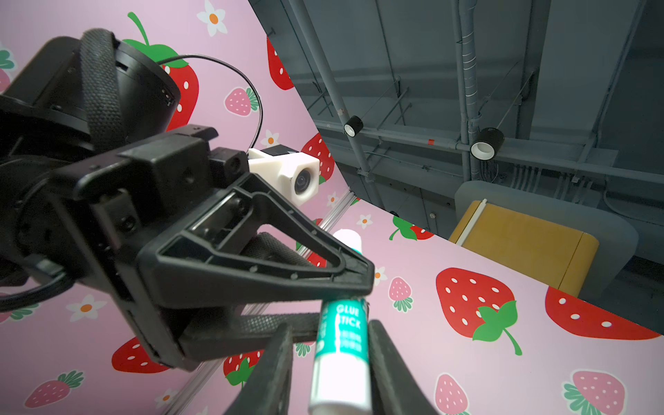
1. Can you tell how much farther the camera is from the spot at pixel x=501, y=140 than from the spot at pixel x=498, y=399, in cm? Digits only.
110.7
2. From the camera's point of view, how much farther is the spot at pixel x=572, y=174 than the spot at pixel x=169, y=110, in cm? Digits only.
151.2
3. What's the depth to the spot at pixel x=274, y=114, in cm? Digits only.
66.2
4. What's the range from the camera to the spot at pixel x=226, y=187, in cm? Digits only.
11.0
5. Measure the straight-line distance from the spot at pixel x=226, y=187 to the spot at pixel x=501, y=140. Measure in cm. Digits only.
193.7
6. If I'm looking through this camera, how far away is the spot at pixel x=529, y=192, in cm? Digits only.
178.5
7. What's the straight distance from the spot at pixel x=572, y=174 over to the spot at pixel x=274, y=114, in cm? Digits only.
217.2
